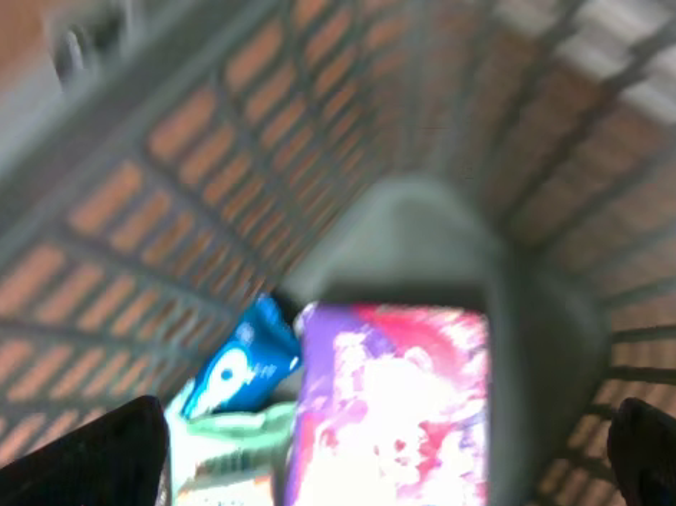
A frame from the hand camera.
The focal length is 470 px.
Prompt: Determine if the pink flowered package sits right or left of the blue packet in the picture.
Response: right

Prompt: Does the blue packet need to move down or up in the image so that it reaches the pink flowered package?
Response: down

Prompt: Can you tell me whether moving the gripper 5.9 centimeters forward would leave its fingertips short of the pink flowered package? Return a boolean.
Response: True

